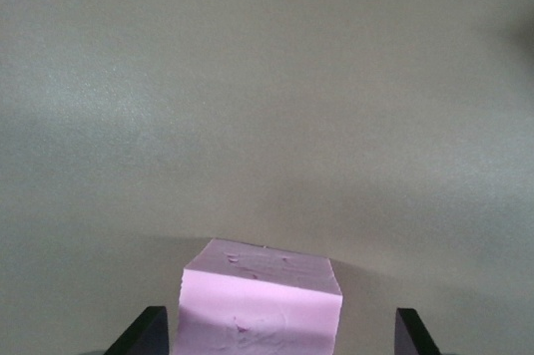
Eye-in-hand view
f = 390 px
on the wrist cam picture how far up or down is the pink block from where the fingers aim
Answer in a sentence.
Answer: You need 1.6cm up.
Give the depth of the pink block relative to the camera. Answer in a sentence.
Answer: Its depth is about 14.7cm.
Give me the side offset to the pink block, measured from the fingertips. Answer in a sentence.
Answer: It's 0.7cm left.
